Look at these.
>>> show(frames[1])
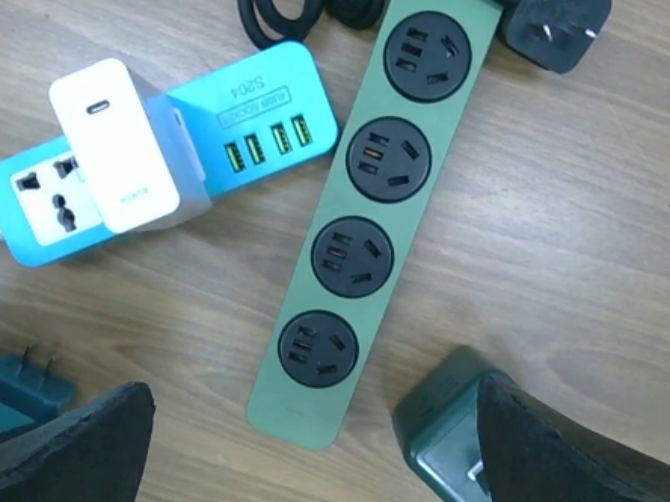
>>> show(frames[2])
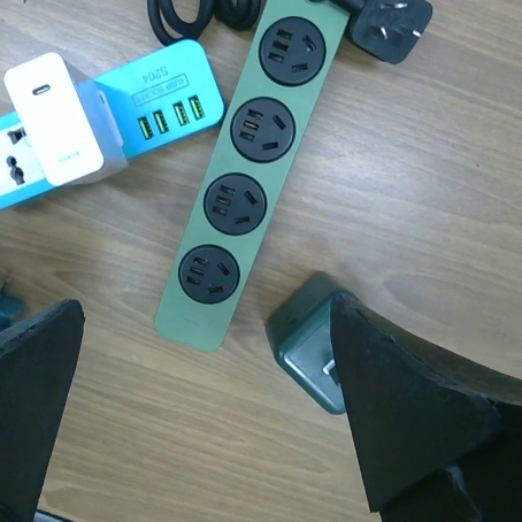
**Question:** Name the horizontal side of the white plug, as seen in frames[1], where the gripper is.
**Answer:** right

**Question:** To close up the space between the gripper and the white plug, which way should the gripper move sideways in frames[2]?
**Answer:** left

